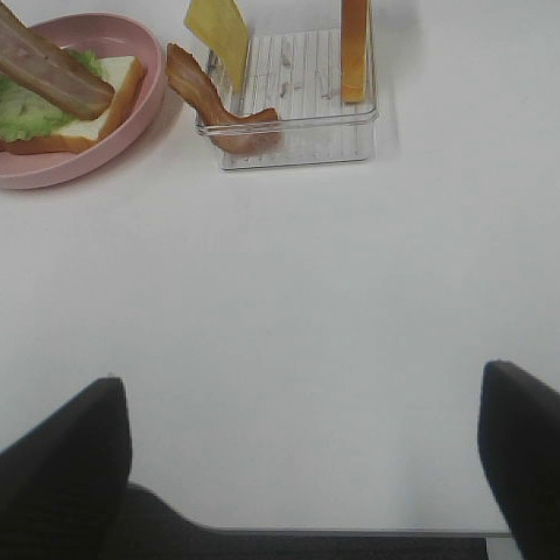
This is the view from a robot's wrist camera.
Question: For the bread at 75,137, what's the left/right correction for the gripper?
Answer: left by 0.167 m

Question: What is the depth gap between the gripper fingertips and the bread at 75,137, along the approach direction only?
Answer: 0.376 m

